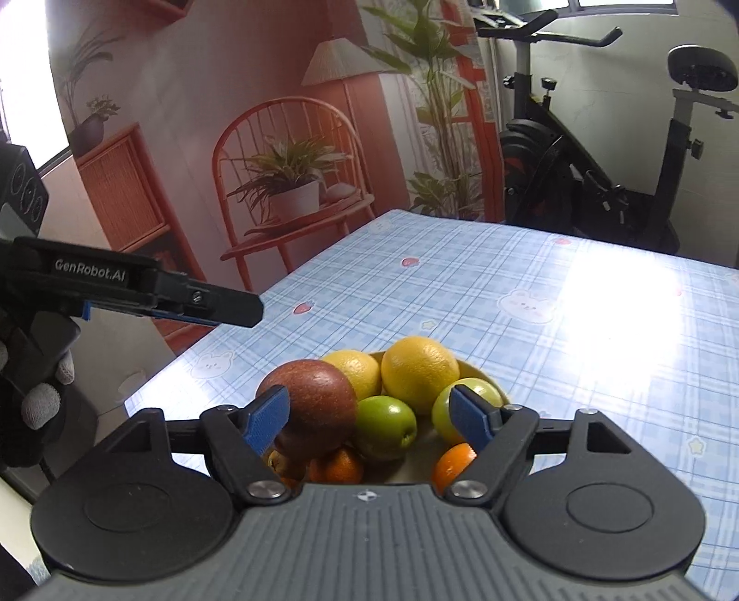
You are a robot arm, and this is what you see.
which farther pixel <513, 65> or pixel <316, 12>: pixel <513, 65>
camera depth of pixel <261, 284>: 95.5 cm
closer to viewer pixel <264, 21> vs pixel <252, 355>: pixel <252, 355>
